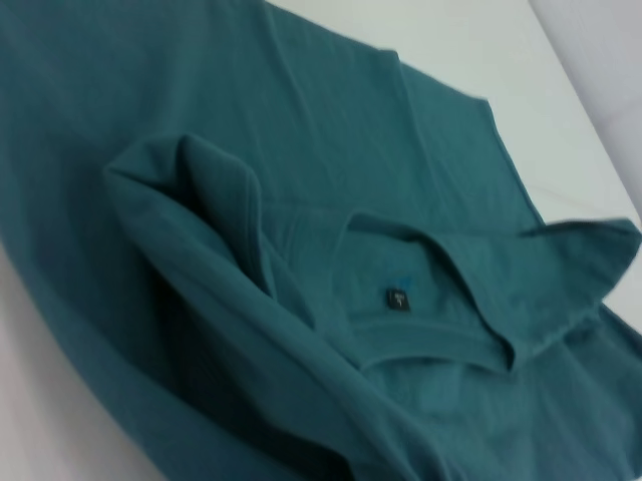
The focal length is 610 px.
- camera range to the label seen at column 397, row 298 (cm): 37.8
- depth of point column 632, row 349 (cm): 57.5
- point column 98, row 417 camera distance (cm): 22.6
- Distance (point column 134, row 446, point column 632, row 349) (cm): 50.1
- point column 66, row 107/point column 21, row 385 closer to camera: point column 21, row 385
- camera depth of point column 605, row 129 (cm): 95.5
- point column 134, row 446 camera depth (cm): 23.1
